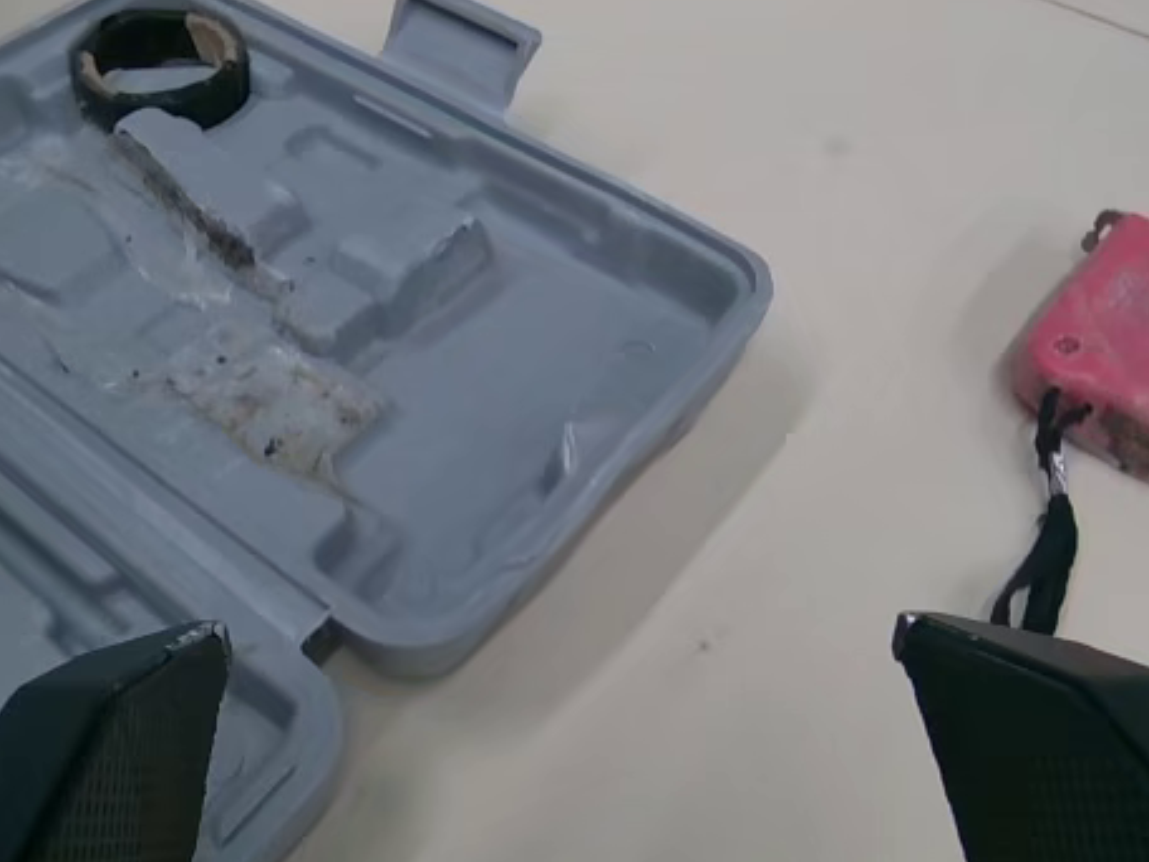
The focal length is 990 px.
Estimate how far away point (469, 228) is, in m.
0.22
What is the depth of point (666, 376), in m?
0.20
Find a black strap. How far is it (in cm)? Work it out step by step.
Pixel: (129, 39)
Opposite edges: (71, 71), (248, 67)
Span in pixels = √((248 - 71)² + (71 - 67)²) = 177 px
Real span ≈ 4.4 cm
Distance = focal length × real span / span in pixels = 990 × 4.4 / 177 = 24.6 cm
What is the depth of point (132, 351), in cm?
21.3
